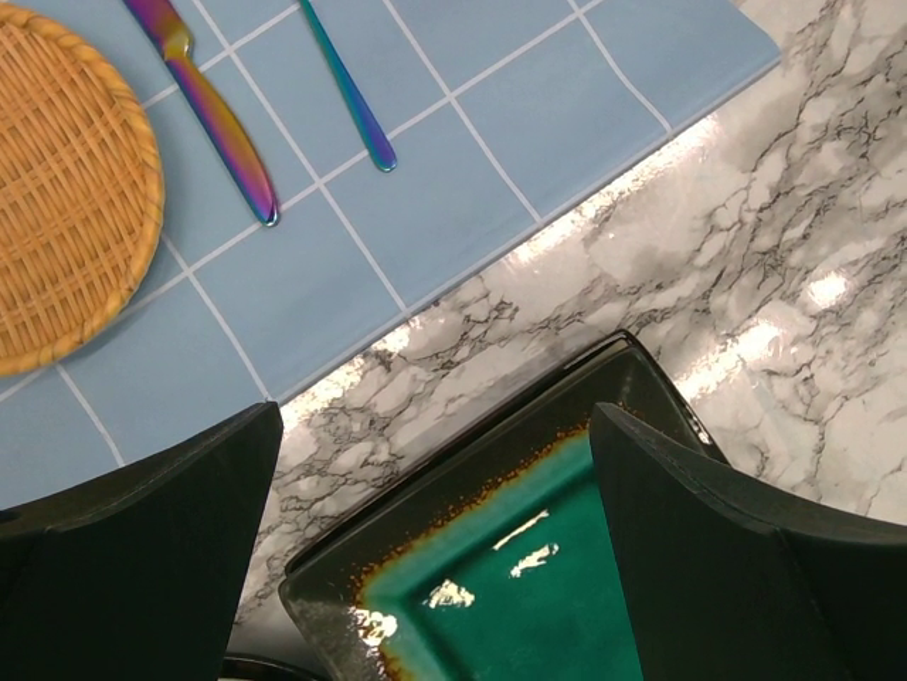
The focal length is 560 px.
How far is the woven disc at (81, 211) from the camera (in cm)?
26.3
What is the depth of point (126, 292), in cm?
26.2
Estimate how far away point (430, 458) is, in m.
0.270
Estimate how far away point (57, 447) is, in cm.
28.3
